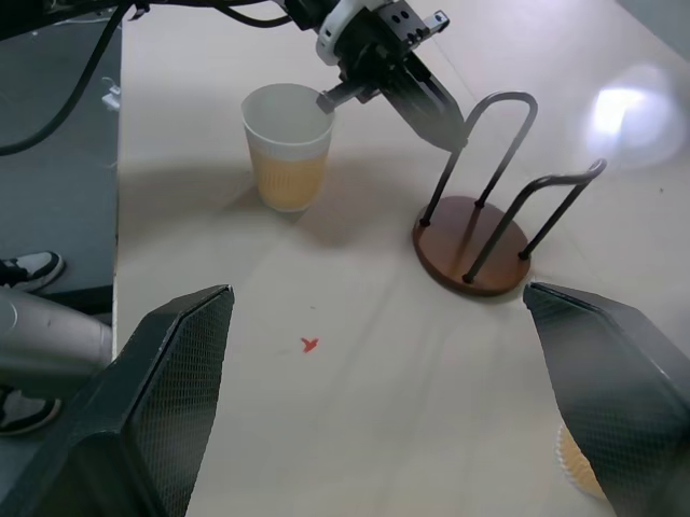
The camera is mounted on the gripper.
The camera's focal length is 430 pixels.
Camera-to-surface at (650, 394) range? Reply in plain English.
About 6.4 cm from the camera.
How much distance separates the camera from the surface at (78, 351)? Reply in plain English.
The surface at (78, 351) sits about 44.8 cm away.
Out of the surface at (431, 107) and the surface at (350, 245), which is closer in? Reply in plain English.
The surface at (431, 107).
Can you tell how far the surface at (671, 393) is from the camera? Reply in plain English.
6.1 cm from the camera.
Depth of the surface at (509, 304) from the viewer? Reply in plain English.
It's 34.5 cm away.
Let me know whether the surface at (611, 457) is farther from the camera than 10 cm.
No.
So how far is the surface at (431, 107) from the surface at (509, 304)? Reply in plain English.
Somewhere around 17.0 cm.
